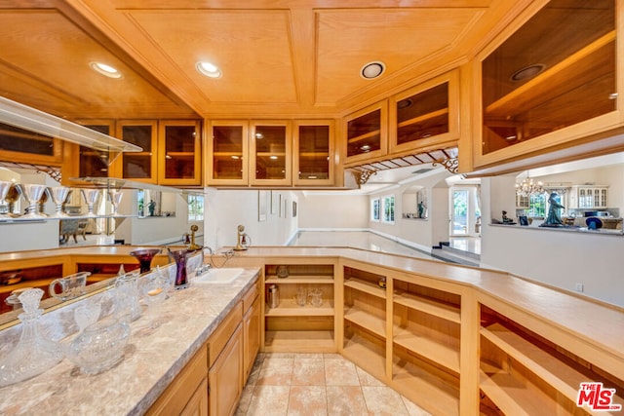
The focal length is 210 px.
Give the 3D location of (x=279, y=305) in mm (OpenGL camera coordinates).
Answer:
(-367, -1096, -2346)

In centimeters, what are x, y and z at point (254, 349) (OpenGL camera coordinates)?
(-53, -132, -195)

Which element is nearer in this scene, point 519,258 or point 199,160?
point 199,160

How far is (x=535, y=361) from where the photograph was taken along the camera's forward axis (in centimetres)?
107

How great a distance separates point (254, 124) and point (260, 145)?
22cm

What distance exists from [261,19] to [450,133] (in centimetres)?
138

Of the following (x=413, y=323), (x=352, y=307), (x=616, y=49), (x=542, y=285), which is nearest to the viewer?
(x=616, y=49)

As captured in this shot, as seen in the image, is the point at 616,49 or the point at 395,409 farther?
the point at 395,409

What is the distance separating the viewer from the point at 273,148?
7.07 feet

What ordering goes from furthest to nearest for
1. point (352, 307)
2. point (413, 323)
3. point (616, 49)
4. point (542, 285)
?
point (352, 307)
point (413, 323)
point (542, 285)
point (616, 49)

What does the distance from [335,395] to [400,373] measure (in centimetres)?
60

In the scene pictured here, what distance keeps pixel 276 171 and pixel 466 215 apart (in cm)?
817

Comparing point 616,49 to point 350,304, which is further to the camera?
point 350,304

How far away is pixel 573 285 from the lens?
9.57 ft

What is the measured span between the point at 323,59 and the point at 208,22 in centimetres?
70

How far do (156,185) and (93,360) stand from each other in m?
1.33

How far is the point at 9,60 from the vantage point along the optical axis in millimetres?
929

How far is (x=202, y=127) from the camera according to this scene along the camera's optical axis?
2.12 metres

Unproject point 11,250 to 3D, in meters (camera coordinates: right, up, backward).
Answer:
(-1.26, -0.18, -0.87)

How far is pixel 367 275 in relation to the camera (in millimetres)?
2260

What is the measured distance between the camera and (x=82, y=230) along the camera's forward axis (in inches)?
46.0

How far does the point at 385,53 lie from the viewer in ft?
4.47

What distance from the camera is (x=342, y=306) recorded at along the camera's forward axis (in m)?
2.16
